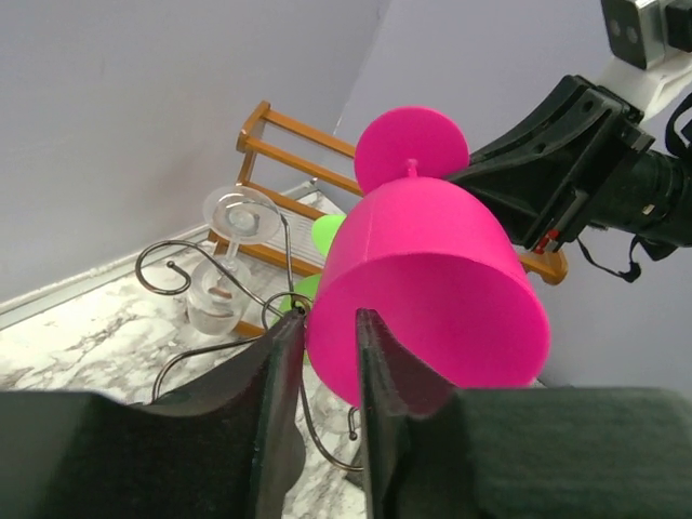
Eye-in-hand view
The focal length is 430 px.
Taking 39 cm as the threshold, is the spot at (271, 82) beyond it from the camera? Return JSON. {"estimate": true}
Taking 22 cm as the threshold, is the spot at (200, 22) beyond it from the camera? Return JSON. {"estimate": true}
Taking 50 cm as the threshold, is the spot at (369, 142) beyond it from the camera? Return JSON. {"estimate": false}
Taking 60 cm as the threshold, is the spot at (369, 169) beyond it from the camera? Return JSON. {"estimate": false}
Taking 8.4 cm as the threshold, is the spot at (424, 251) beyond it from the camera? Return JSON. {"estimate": true}
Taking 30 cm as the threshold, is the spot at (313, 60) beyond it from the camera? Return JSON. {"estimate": true}
